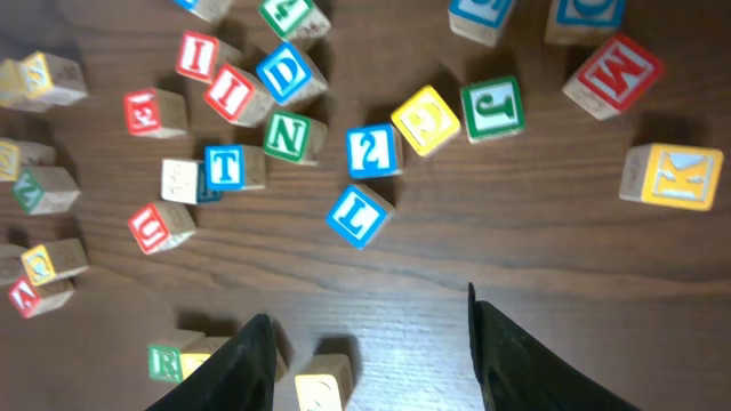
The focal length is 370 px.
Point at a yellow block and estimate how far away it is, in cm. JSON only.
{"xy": [37, 260], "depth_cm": 31.2}
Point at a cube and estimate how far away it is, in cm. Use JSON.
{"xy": [671, 172], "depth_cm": 18.6}
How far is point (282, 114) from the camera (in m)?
0.242
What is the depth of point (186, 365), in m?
0.279
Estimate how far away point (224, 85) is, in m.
0.251
